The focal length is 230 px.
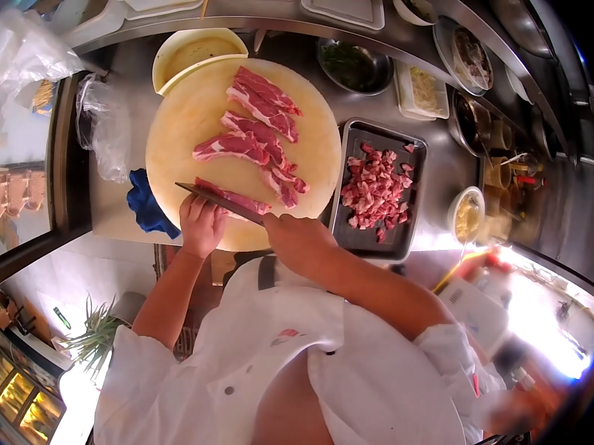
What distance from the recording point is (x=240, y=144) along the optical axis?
0.457 meters

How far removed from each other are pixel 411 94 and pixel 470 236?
0.579m

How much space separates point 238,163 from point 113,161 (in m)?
0.332

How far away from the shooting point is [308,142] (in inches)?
19.86

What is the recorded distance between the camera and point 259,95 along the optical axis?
0.448 m

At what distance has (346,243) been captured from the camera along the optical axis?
681 millimetres

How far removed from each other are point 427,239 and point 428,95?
1.668 ft

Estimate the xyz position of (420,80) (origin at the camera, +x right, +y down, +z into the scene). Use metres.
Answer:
(0.419, -0.448, 0.557)

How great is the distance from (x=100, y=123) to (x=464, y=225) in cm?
123.0

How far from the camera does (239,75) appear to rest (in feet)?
1.384

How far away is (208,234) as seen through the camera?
17.71 inches

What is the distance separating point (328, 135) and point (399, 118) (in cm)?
28.5

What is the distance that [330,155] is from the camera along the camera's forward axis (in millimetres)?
524

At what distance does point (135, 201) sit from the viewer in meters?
0.489

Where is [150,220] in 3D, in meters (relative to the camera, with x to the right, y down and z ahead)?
(-0.379, -0.002, 0.506)

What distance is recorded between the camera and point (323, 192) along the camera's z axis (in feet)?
1.788

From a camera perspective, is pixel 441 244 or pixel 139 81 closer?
pixel 139 81

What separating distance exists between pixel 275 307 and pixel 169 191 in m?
0.365

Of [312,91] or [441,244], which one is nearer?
[312,91]

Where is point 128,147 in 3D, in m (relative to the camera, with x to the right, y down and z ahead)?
(-0.442, -0.198, 0.456)
